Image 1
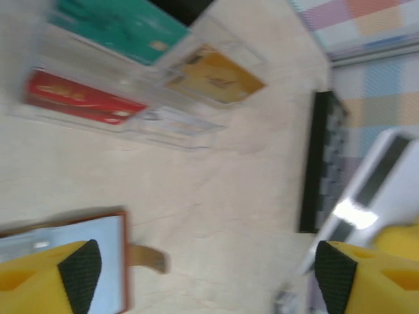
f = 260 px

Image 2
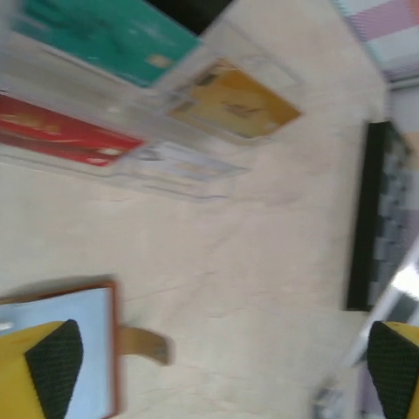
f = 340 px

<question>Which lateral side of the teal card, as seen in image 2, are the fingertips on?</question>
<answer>right</answer>
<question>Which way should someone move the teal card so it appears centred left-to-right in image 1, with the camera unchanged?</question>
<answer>right</answer>
